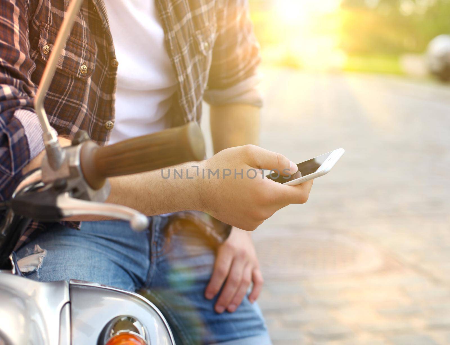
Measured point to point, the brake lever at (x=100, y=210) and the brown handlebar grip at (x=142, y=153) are 61 mm apart.
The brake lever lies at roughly 583 mm from the camera.
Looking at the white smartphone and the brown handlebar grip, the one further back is the white smartphone.
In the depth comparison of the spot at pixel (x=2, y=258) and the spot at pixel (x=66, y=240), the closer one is the spot at pixel (x=2, y=258).
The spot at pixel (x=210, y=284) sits 1025 mm from the camera.
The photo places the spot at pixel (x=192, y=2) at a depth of 1021 mm.
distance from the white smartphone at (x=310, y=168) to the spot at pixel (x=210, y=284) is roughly 300 mm
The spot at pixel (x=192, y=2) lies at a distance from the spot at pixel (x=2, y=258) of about 497 mm.
